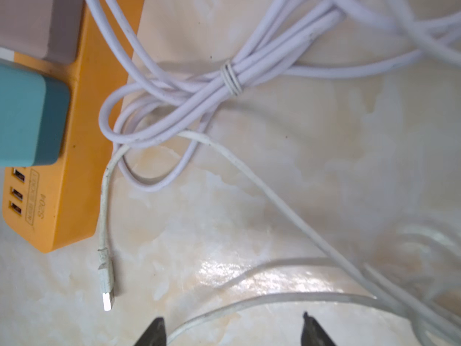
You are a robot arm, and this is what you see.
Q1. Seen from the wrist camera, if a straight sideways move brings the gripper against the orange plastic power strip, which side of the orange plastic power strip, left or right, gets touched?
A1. right

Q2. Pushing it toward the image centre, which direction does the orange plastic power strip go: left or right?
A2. right

